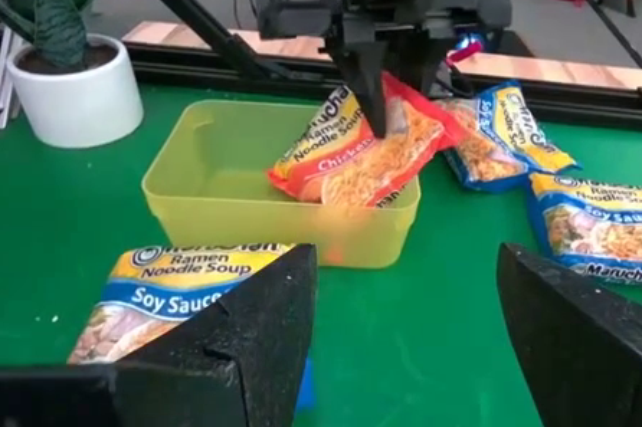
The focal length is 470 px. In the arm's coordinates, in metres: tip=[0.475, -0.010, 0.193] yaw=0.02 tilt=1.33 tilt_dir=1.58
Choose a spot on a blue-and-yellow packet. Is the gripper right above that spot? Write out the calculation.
Blue-and-yellow packet: pixel (190, 292)
Where the gripper would land: below the picture
Error right in the picture ~ -0.109 m
Error up in the picture ~ 0.112 m
Picture right, in the arm's axes = (cos(yaw), sin(yaw)) = (cos(0.02), sin(0.02)) = (1.000, 0.020)
Picture up, in the arm's axes = (-sin(yaw), cos(yaw)) = (-0.020, 1.000)
Move = error right * picture right + error up * picture up = -0.109 * (1.000, 0.020) + 0.112 * (-0.020, 1.000) = (-0.111, 0.110) m
Target = tip + move = (0.475, -0.010) + (-0.111, 0.110) = (0.364, 0.100) m
Distance to move = sqrt((-0.111)**2 + 0.110**2) = 0.156 m
Lined up (within 0.02 m)? 0.156 >= 0.02, so no
